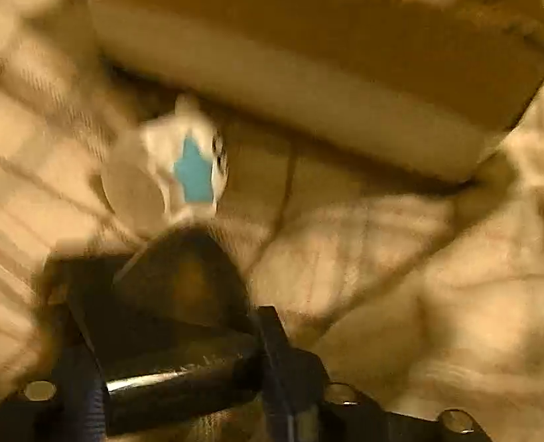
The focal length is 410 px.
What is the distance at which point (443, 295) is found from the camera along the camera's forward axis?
0.389 ft

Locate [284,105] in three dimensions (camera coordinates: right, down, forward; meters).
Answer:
(0.007, -0.054, 0.189)

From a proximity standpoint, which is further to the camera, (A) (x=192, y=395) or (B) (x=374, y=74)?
(B) (x=374, y=74)

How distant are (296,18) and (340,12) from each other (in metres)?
0.018

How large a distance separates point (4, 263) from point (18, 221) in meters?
0.019

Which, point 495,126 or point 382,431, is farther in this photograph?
point 495,126

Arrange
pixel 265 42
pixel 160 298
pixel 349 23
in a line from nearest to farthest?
pixel 160 298
pixel 349 23
pixel 265 42

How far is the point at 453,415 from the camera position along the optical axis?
7.7 cm

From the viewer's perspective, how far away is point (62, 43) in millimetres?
197

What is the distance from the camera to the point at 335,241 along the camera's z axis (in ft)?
0.571

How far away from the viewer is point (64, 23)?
20.6cm

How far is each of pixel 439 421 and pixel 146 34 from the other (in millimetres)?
195

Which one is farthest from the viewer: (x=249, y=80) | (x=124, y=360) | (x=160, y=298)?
(x=249, y=80)

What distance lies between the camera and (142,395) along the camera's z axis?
0.297 feet

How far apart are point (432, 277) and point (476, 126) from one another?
2.77 inches

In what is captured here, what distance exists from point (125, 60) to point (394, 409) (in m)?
0.206

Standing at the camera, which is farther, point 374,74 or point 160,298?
point 374,74

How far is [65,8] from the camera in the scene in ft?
0.703

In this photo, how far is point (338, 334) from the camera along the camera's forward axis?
0.417 feet

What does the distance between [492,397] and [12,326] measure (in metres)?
0.157

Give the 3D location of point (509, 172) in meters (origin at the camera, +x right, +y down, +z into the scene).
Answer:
(0.108, -0.020, 0.161)

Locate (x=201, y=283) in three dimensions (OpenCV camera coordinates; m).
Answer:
(-0.021, 0.019, 0.120)

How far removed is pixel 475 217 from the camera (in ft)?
0.511
